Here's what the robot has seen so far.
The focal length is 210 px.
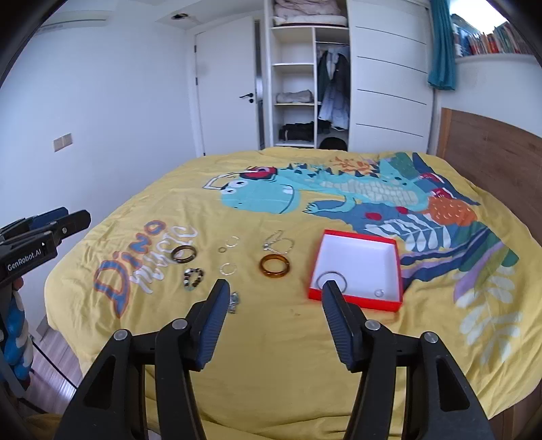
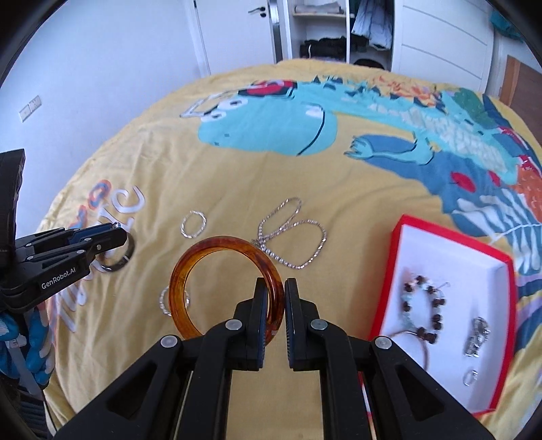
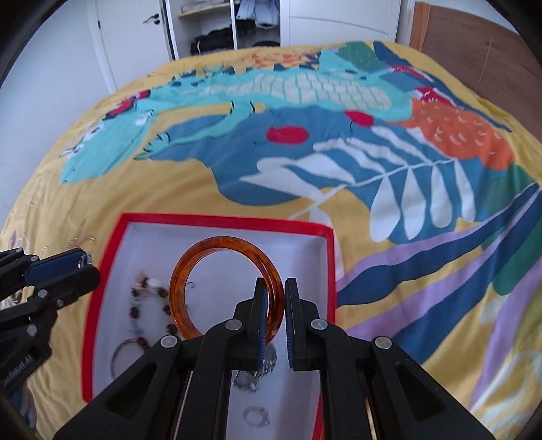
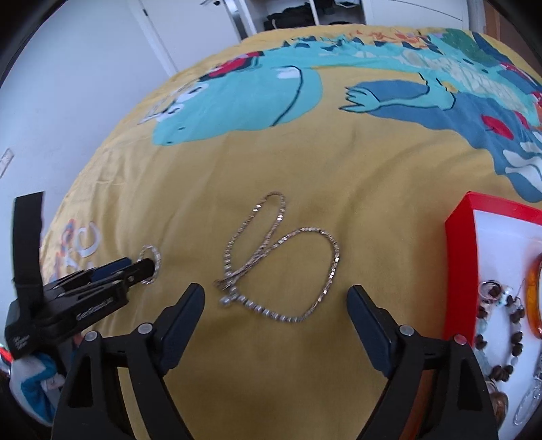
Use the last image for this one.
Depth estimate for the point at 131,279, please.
5.8 in
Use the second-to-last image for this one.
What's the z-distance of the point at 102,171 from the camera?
10.7 in
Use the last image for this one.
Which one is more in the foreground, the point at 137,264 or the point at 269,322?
the point at 269,322
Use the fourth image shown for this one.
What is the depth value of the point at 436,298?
3.7 in
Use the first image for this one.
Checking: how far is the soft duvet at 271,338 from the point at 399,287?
11.5 in
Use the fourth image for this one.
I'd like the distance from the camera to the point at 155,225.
7.5 in
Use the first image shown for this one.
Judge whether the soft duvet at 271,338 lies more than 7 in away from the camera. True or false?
true
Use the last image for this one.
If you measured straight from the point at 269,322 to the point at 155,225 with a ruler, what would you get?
6.0 in
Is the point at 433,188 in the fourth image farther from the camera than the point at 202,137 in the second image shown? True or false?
false
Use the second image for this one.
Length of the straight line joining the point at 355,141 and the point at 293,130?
4.8 in
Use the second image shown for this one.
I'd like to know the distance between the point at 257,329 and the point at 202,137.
16.9 in
